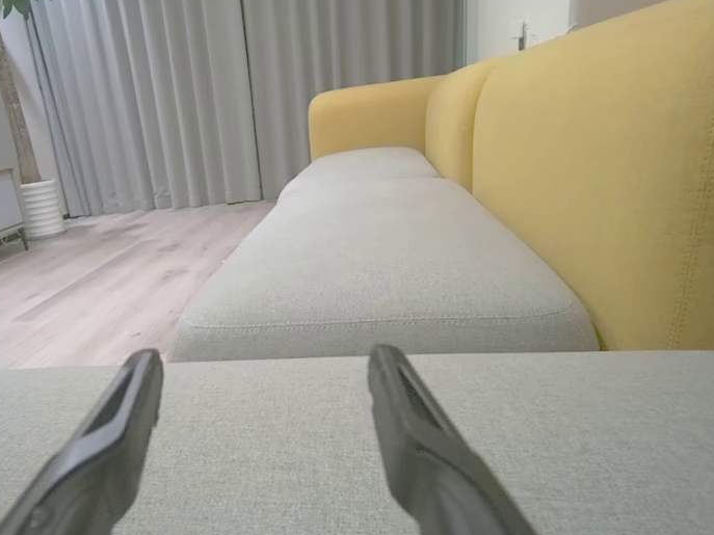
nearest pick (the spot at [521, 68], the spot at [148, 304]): the spot at [521, 68]
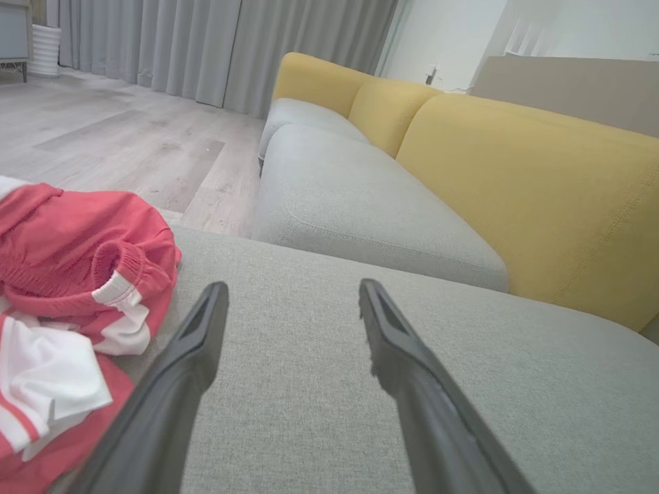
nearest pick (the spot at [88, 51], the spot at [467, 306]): the spot at [467, 306]
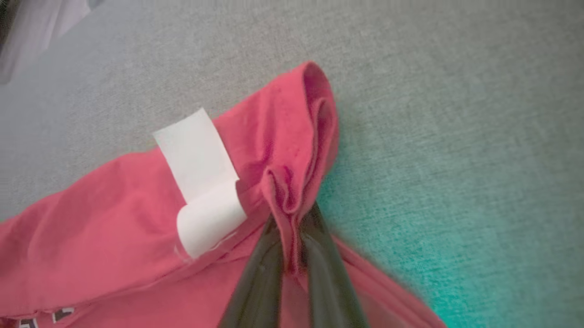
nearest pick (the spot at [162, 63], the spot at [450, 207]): the spot at [450, 207]
